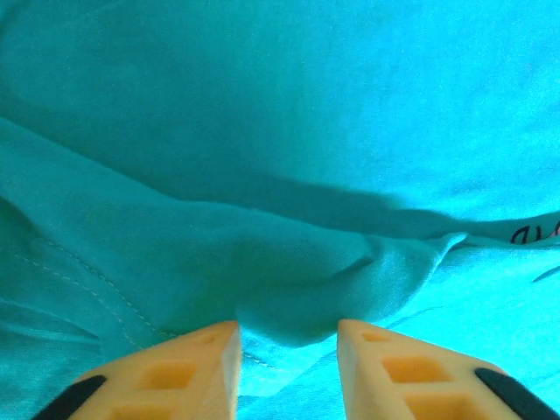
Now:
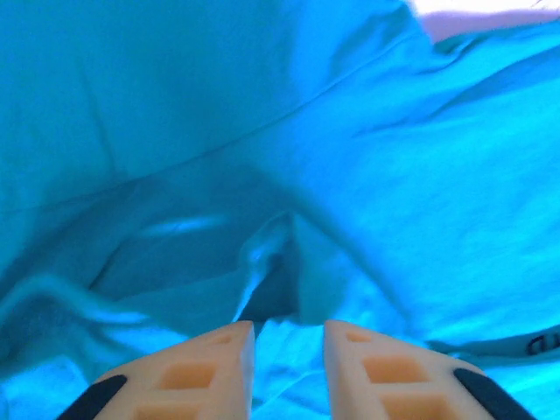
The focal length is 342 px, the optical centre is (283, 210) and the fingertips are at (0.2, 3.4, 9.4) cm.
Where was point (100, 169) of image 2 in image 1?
out of view
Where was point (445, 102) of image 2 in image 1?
out of view
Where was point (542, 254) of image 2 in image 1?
[541, 133]
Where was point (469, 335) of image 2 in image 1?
[465, 212]
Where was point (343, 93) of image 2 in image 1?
out of view
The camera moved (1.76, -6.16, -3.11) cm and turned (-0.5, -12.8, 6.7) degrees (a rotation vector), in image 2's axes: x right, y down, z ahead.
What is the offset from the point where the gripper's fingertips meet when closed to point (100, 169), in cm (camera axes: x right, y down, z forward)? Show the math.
Same point in image 1: out of view, so can't triangulate
Depth by eye ≈ 12.5 cm
Right of the camera = (x − centre x) × depth ÷ focal length = (100 − 283) × 12.5 ÷ 342 = -6.7 cm
Down from the camera = (y − centre y) × depth ÷ focal length = (169 − 210) × 12.5 ÷ 342 = -1.5 cm
From the fingertips = (right, down, depth) − fingertips = (-6.7, -1.5, 12.5) − (0.2, 3.4, 9.4) = (-6.9, -4.9, 3.1) cm
Between the fingers? no
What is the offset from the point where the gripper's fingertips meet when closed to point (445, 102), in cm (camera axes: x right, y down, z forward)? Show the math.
Same point in image 1: out of view, so can't triangulate
Depth by eye ≈ 12.6 cm
Right of the camera = (x − centre x) × depth ÷ focal length = (445 − 283) × 12.6 ÷ 342 = 6.0 cm
Down from the camera = (y − centre y) × depth ÷ focal length = (102 − 210) × 12.6 ÷ 342 = -4.0 cm
From the fingertips = (right, down, depth) − fingertips = (6.0, -4.0, 12.6) − (0.2, 3.4, 9.4) = (5.8, -7.4, 3.2) cm
Between the fingers? no
